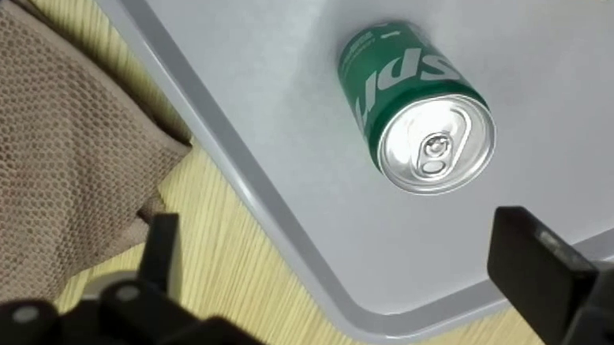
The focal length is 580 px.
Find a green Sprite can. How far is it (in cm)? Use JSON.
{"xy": [421, 110], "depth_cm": 25.5}
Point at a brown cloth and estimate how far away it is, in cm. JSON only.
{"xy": [38, 153], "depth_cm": 34.4}
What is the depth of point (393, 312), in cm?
45.6
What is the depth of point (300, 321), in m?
0.47
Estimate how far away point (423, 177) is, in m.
0.27
